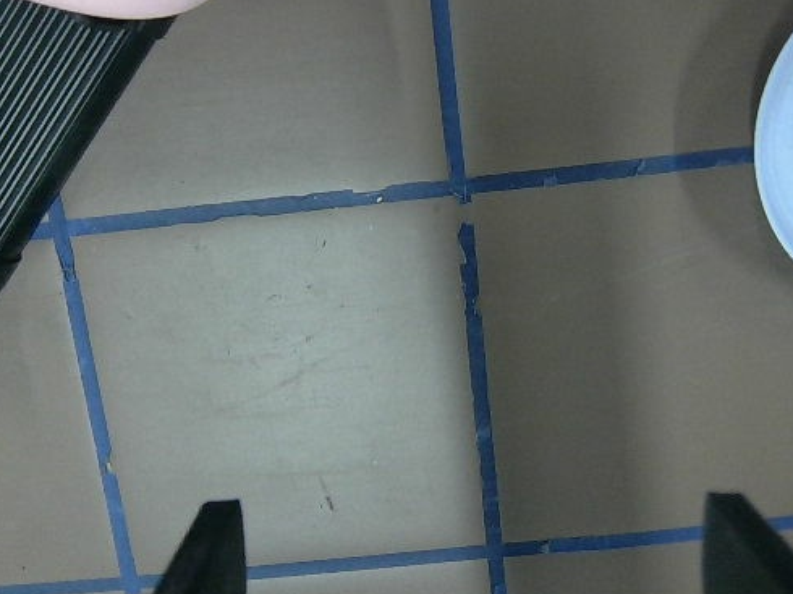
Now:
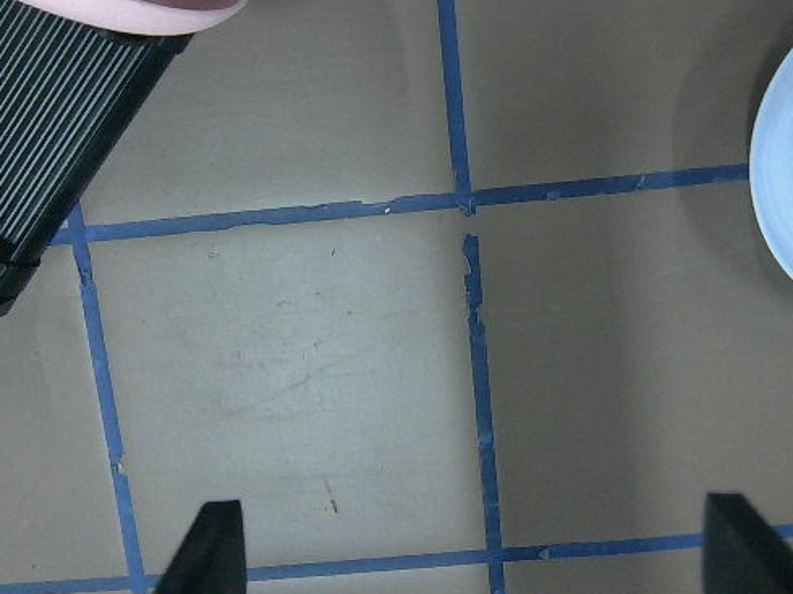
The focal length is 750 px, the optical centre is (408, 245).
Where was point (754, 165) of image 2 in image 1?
[759, 148]
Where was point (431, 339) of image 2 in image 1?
[426, 331]
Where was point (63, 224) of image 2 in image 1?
[44, 218]
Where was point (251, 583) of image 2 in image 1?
[250, 582]
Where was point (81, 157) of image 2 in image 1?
[60, 149]
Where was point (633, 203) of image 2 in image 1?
[633, 188]
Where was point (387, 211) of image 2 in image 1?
[379, 200]
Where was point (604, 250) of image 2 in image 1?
[604, 237]
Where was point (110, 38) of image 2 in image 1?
[88, 23]
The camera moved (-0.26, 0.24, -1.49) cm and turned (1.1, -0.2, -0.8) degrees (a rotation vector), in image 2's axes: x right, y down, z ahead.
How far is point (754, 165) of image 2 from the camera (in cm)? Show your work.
In image 1: (759, 148)
Lens distortion: small
With the camera's turn undone = (759, 148) rotated by (-1.1, 0.2, 0.8) degrees = (763, 167)
Parallax in x = 763 - 754 = 9 px, too small to triangulate
Depth ≈ 42.7 cm
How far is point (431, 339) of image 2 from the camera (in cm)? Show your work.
In image 1: (426, 331)
Lens distortion: small
With the camera's turn undone = (426, 331) rotated by (-1.1, 0.2, 0.8) degrees = (427, 346)
Parallax in y = 346 - 339 = 7 px, too small to triangulate
Depth ≈ 47.3 cm
